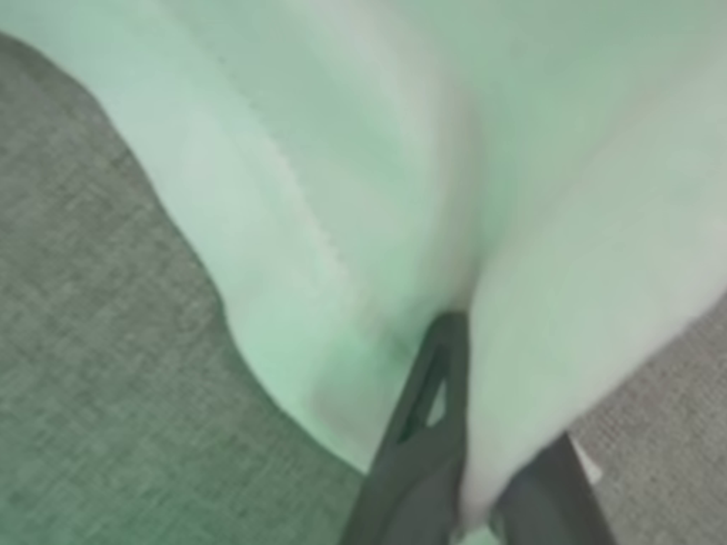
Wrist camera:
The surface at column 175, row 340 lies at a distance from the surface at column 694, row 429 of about 9.0cm.
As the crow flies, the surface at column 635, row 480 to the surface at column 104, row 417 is 8.5cm.
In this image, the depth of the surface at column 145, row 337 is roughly 10.4cm.
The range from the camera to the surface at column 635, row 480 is 11.8cm.
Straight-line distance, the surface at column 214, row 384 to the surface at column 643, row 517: 7.5cm.
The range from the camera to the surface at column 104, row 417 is 10.3cm.
